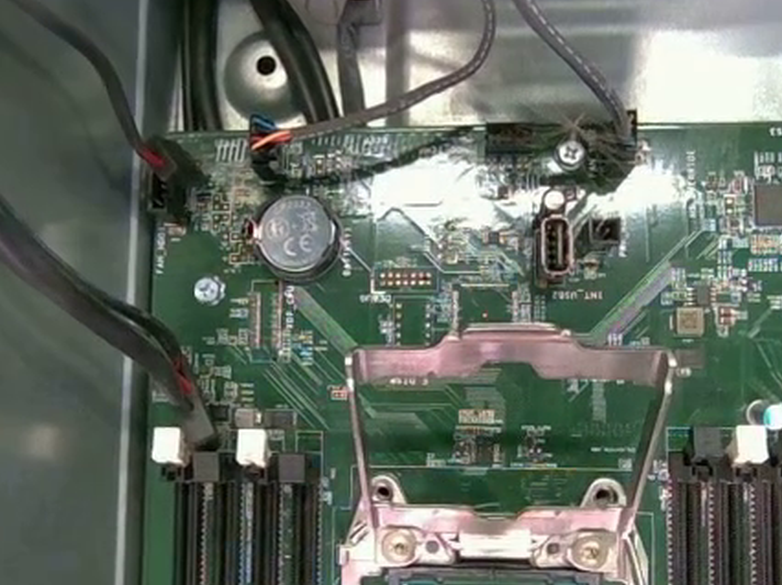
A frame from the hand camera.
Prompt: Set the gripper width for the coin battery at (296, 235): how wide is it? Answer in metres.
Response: 0.021 m

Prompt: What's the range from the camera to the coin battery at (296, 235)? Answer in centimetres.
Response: 18.2 cm

